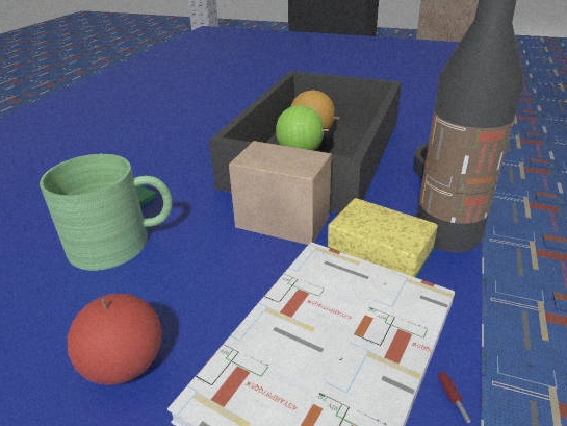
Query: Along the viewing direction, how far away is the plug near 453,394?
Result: 35.5 centimeters
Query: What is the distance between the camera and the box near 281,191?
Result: 49.6 centimeters
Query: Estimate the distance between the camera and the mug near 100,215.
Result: 46.4 centimeters
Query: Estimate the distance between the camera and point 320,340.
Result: 39.0 centimeters
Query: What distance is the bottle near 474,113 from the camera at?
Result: 41.4 centimeters
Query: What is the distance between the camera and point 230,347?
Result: 38.7 centimeters
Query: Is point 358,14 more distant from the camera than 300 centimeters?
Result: No
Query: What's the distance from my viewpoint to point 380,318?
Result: 40.8 centimeters
